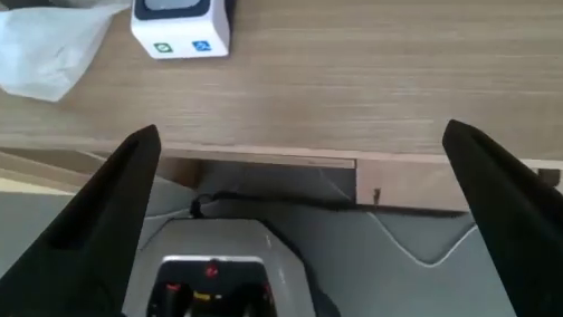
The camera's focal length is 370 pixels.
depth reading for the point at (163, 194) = 1.089 meters
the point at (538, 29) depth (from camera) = 0.353 meters
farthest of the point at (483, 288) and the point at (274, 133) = the point at (483, 288)
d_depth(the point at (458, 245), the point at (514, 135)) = 0.624 meters
